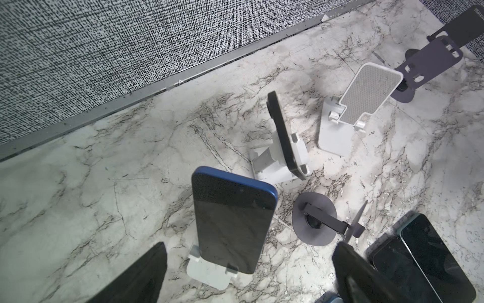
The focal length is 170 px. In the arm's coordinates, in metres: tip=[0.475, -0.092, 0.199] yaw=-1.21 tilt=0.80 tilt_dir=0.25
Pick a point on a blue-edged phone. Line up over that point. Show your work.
Blue-edged phone: pixel (230, 222)
Spot straight below the gripper: (238, 238)
Offset right in the picture ~ -0.008 m
Offset up in the picture ~ 0.013 m
Picture right, in the arm's axes = (cos(yaw), sin(yaw)) = (cos(-1.21), sin(-1.21)) = (0.353, -0.936)
Picture up, in the arm's axes = (-sin(yaw), cos(yaw)) = (0.936, 0.353)
Move = offset right * picture right + offset up * picture up = -0.008 * (0.353, -0.936) + 0.013 * (0.936, 0.353) = (0.009, 0.012) m
Goal = tip + move = (0.475, -0.092) + (0.009, 0.012) = (0.484, -0.080) m
Length of the move = sqrt(0.009**2 + 0.012**2) = 0.015 m
Lined up before the move (within 0.02 m)? 0.015 < 0.02, so yes
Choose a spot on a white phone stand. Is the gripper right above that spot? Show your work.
White phone stand: pixel (207, 272)
Spot straight below the gripper: (238, 238)
Offset right in the picture ~ -0.038 m
Offset up in the picture ~ -0.054 m
Picture right, in the arm's axes = (cos(yaw), sin(yaw)) = (cos(-1.21), sin(-1.21)) = (0.353, -0.936)
Picture up, in the arm's axes = (-sin(yaw), cos(yaw)) = (0.936, 0.353)
Move = offset right * picture right + offset up * picture up = -0.038 * (0.353, -0.936) + (-0.054) * (0.936, 0.353) = (-0.064, 0.017) m
Goal = tip + move = (0.475, -0.092) + (-0.064, 0.017) = (0.411, -0.075) m
Length of the move = sqrt((-0.064)**2 + 0.017**2) = 0.066 m
Lined up (within 0.02 m)? 0.066 >= 0.02, so no
